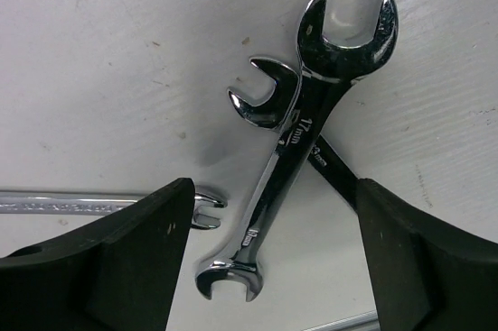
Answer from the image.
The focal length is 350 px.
<question>Sideways adjustment for the small silver open-end wrench seen at (11, 202)? A rough figure will do.</question>
<answer>Left by 125 millimeters</answer>
